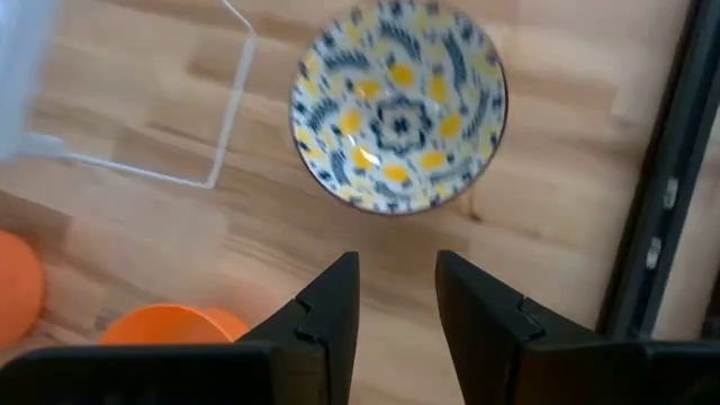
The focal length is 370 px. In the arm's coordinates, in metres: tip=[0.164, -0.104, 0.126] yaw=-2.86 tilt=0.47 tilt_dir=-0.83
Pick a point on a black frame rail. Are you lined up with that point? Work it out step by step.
Black frame rail: pixel (691, 97)
Going straight down, the gripper lands at: (431, 244)
Error right in the picture ≈ 0.153 m
Error up in the picture ≈ 0.088 m
Picture right, in the arm's axes = (cos(yaw), sin(yaw)) = (cos(-2.86), sin(-2.86)) = (-0.961, -0.278)
Picture up, in the arm's axes = (-sin(yaw), cos(yaw)) = (0.278, -0.961)
Move = error right × picture right + error up × picture up = 0.153 × (-0.961, -0.278) + 0.088 × (0.278, -0.961) = (-0.123, -0.127) m
Target = tip + move = (0.164, -0.104) + (-0.123, -0.127) = (0.041, -0.231) m
Distance to move = √((-0.123)² + (-0.127)²) = 0.177 m
Lined up (within 0.02 m)? 0.177 ≥ 0.02, so no
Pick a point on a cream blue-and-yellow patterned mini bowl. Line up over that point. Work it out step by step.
Cream blue-and-yellow patterned mini bowl: pixel (398, 113)
Going straight down, the gripper lands at: (431, 244)
Error right in the picture ≈ -0.020 m
Error up in the picture ≈ 0.087 m
Picture right, in the arm's axes = (cos(yaw), sin(yaw)) = (cos(-2.86), sin(-2.86)) = (-0.961, -0.278)
Picture up, in the arm's axes = (-sin(yaw), cos(yaw)) = (0.278, -0.961)
Move = error right × picture right + error up × picture up = -0.020 × (-0.961, -0.278) + 0.087 × (0.278, -0.961) = (0.043, -0.078) m
Target = tip + move = (0.164, -0.104) + (0.043, -0.078) = (0.207, -0.182) m
Distance to move = √(0.043² + (-0.078)²) = 0.089 m
Lined up already (within 0.02 m)? 0.089 ≥ 0.02, so no
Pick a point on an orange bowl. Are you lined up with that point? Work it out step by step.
Orange bowl: pixel (20, 270)
Going straight down, the gripper lands at: (431, 244)
Error right in the picture ≈ -0.308 m
Error up in the picture ≈ -0.022 m
Picture right, in the arm's axes = (cos(yaw), sin(yaw)) = (cos(-2.86), sin(-2.86)) = (-0.961, -0.278)
Picture up, in the arm's axes = (-sin(yaw), cos(yaw)) = (0.278, -0.961)
Move = error right × picture right + error up × picture up = -0.308 × (-0.961, -0.278) + (-0.022) × (0.278, -0.961) = (0.290, 0.107) m
Target = tip + move = (0.164, -0.104) + (0.290, 0.107) = (0.454, 0.003) m
Distance to move = √(0.290² + 0.107²) = 0.309 m
Lined up (within 0.02 m)? 0.309 ≥ 0.02, so no
